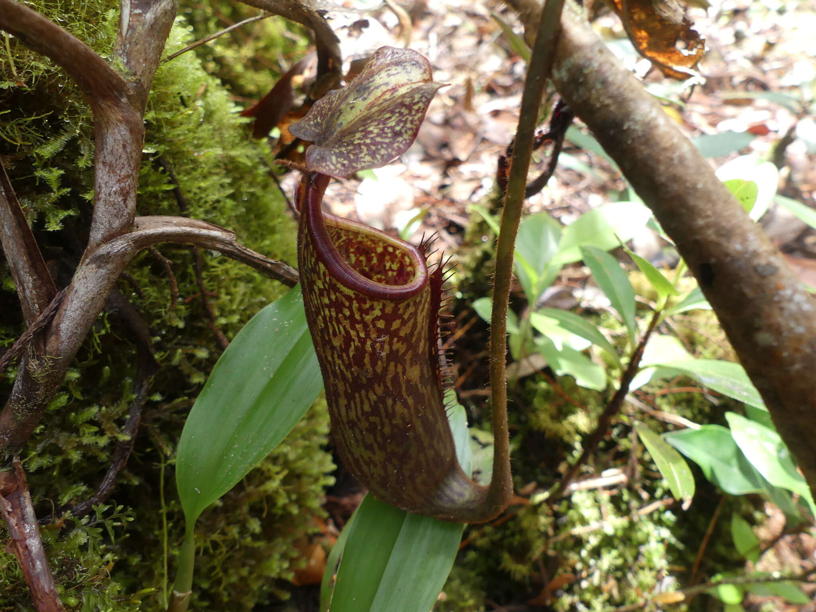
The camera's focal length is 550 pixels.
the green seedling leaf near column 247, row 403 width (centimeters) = 3.8
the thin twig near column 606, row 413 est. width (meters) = 0.007
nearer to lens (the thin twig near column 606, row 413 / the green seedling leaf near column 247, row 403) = green seedling leaf
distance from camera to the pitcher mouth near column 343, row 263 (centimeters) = 19.2
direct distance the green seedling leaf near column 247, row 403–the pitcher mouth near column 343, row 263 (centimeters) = 7.2
